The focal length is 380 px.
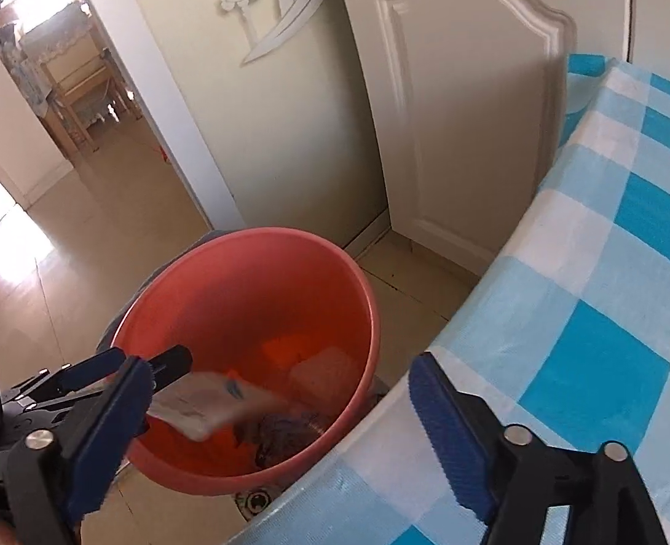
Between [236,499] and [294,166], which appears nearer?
[236,499]

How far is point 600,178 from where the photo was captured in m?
0.177

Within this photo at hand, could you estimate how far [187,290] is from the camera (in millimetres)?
333

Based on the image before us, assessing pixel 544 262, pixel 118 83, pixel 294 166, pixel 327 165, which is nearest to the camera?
pixel 544 262

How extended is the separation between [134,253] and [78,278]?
0.279 m

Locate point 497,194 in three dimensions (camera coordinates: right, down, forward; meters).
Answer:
(0.259, -0.118, 0.549)

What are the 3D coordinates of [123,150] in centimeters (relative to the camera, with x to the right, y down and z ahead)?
(-116.1, -68.3, 179.4)

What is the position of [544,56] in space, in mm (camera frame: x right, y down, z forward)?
(249, -238, 332)

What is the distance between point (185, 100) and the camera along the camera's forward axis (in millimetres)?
461

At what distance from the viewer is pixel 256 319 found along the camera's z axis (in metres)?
0.411

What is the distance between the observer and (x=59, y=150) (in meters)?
1.838

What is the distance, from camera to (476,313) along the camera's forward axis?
0.149 m

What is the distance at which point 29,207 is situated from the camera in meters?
1.741

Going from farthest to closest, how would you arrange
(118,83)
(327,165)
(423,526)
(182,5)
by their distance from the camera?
1. (118,83)
2. (327,165)
3. (182,5)
4. (423,526)

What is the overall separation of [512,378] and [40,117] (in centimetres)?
256.2

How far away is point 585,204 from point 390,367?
62.6 centimetres

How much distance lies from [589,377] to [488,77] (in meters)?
0.420

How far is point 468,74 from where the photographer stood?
0.429 m

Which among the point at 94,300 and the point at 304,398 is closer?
the point at 304,398

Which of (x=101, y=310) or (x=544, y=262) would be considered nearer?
(x=544, y=262)

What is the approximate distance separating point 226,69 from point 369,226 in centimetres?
52.6

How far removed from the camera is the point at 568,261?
15.3cm

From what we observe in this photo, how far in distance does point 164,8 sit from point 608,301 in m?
0.544
